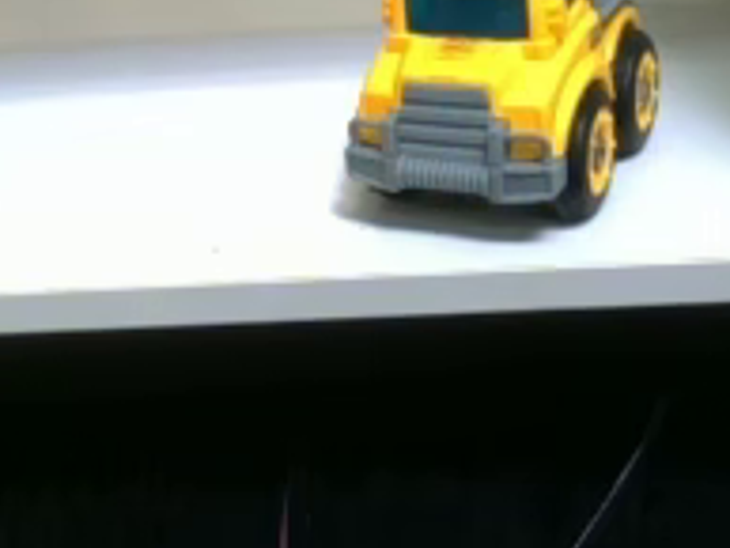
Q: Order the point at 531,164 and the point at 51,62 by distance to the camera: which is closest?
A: point at 531,164
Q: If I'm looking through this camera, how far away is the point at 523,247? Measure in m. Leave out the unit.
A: 0.303
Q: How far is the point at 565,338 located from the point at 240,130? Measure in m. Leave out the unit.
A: 0.146
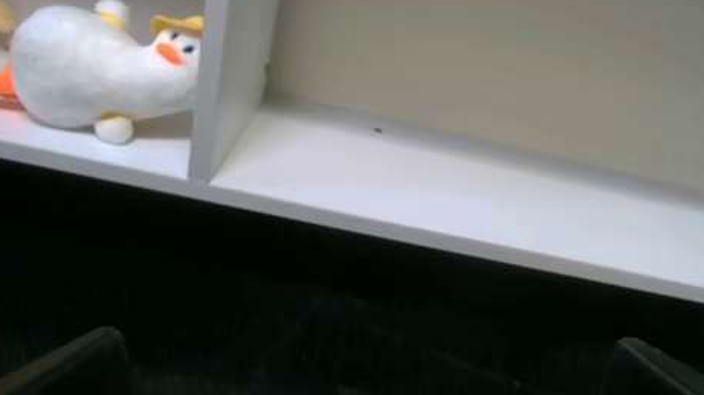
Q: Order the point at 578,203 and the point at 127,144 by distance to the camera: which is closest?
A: point at 127,144
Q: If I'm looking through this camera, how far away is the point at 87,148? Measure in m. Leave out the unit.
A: 0.306
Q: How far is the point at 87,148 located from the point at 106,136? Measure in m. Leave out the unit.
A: 0.014
